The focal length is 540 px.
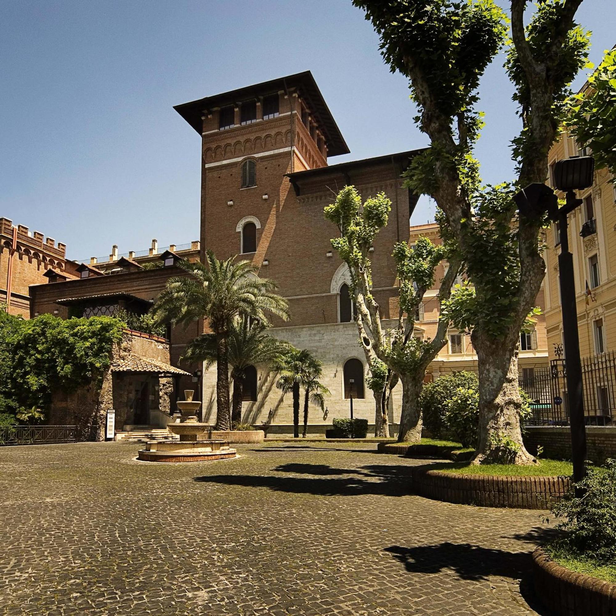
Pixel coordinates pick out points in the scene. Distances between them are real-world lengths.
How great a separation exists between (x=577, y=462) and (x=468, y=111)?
25.6 feet

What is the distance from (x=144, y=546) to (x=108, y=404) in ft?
76.7

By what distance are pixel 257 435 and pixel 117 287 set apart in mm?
20150

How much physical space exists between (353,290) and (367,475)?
979 cm

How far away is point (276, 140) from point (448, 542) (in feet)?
109

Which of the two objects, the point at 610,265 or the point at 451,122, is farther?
the point at 610,265

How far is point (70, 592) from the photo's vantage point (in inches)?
165

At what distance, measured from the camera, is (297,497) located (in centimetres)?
835

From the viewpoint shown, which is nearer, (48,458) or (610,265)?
(48,458)

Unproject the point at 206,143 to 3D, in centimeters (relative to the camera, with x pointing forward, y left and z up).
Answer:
(3791, 712, 1161)

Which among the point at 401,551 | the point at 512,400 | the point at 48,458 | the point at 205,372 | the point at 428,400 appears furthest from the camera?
the point at 205,372

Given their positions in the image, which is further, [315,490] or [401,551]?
[315,490]

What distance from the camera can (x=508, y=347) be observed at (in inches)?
351

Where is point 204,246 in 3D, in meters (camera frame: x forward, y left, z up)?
(36.59, 7.04, 4.15)

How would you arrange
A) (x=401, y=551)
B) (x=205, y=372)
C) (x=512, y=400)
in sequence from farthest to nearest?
(x=205, y=372) → (x=512, y=400) → (x=401, y=551)

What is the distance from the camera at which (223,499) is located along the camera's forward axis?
26.9 feet

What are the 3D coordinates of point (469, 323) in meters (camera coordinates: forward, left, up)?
(9.23, -2.77, -0.27)

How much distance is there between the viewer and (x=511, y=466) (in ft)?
27.6

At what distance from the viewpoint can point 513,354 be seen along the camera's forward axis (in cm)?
909

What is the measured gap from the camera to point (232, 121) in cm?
3769

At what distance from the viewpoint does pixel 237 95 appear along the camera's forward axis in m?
36.7

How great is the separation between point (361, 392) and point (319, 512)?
78.1 ft

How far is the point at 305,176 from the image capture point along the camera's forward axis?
34.0m
